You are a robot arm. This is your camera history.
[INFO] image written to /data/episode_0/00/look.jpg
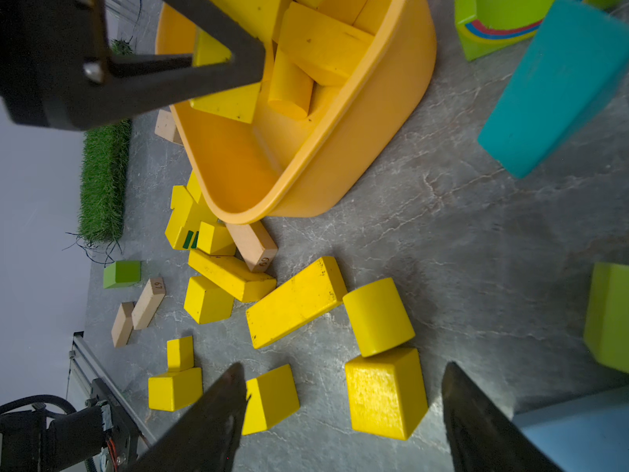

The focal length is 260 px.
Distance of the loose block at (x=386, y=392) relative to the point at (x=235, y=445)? Around 7cm, point to point.
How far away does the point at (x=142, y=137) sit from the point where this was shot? That's 46cm.
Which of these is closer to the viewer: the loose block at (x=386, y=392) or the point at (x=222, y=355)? The loose block at (x=386, y=392) is nearer.
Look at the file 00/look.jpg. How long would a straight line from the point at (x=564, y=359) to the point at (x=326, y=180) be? My estimate is 13cm.
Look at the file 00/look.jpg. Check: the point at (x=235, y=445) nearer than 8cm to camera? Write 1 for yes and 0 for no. 0
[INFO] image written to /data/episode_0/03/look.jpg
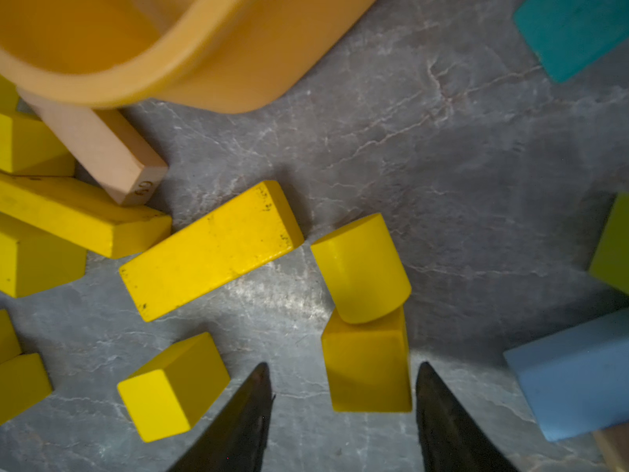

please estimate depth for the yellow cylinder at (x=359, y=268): 9cm.
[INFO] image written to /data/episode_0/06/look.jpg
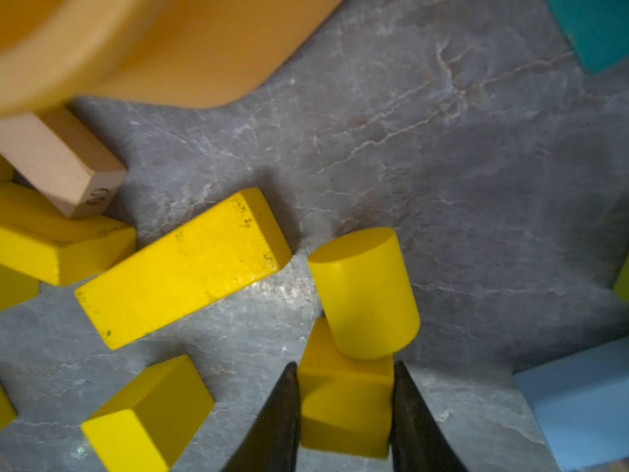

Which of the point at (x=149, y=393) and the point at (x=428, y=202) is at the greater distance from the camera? The point at (x=149, y=393) sits farther back.
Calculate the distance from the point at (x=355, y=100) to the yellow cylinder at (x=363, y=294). The distance is about 6cm.
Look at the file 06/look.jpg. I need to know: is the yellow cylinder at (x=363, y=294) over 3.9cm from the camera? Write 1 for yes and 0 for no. 1
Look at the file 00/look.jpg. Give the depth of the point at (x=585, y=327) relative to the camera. Roughly 10cm.
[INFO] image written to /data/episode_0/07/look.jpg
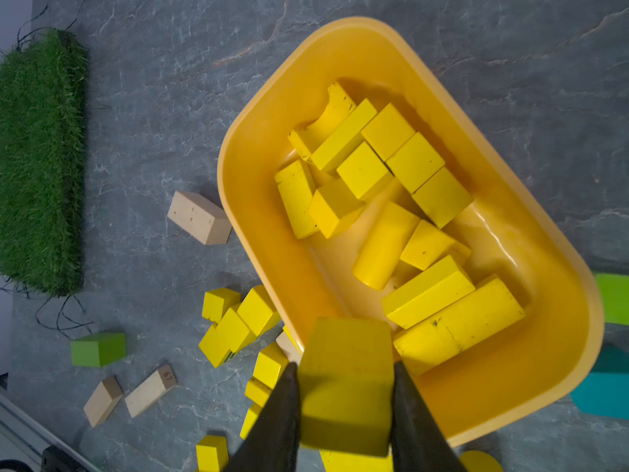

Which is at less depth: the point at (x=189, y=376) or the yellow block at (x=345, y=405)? The yellow block at (x=345, y=405) is closer to the camera.
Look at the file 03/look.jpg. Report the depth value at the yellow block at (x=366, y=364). It's 9cm away.
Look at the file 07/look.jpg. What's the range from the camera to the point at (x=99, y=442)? The depth is 41cm.
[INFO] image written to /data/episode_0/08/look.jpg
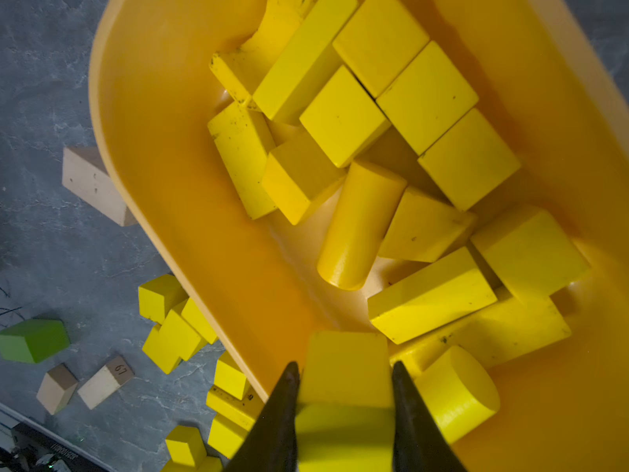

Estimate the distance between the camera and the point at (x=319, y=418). That's 7cm.
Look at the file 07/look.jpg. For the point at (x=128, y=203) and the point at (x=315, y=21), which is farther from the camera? It would be the point at (x=128, y=203).
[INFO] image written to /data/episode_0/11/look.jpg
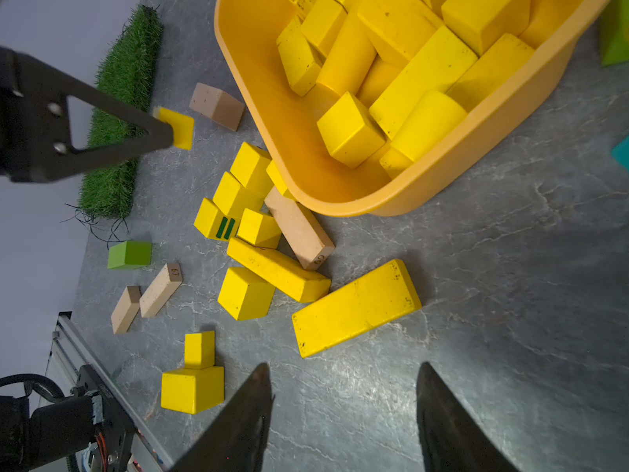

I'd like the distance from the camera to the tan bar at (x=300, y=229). Approximately 20cm.
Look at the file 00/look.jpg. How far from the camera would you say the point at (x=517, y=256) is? 11cm from the camera.
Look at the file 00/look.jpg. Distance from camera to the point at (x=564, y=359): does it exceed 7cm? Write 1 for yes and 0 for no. 1
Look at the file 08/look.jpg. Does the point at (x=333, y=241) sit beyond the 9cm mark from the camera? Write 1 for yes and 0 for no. 1
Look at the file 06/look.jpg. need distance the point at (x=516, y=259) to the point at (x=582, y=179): roughly 3cm
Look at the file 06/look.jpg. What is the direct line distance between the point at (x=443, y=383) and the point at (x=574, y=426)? They're about 4cm apart.
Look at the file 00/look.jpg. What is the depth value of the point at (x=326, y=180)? The depth is 14cm.
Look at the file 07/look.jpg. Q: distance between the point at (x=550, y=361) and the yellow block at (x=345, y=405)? I'd say 13cm.
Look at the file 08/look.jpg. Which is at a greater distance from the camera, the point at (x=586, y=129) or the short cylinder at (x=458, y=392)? It's the short cylinder at (x=458, y=392).
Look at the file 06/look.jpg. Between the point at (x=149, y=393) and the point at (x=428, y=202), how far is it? Roughly 13cm in a straight line.
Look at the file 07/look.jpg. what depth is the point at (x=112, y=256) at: Maybe 38cm.
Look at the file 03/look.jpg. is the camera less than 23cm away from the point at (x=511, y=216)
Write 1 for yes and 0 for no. 1
